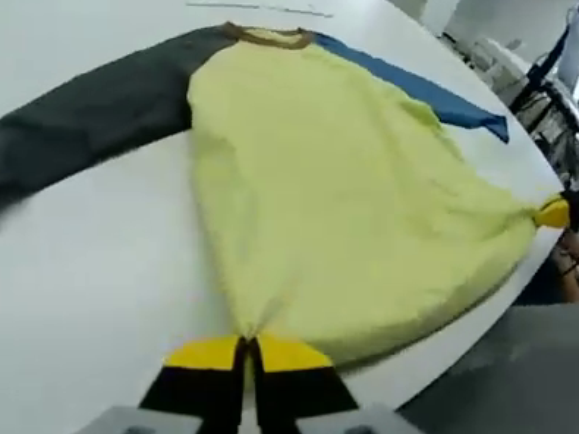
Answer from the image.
Operator: Is pixel <129, 207> nearer to the point the photo was taken from than pixel <444, 145>?
A: No B: Yes
Robot: B: Yes
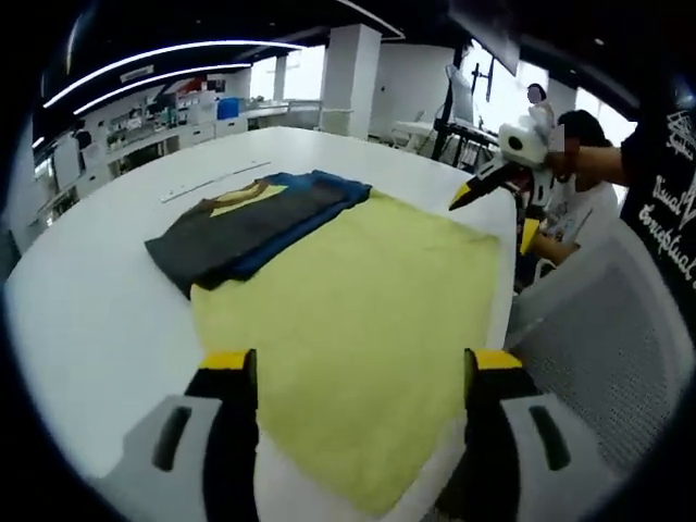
Operator: Is pixel <213, 398> nearer to the point the photo was taken from than pixel <438, 78>?
A: Yes B: No
Robot: A: Yes
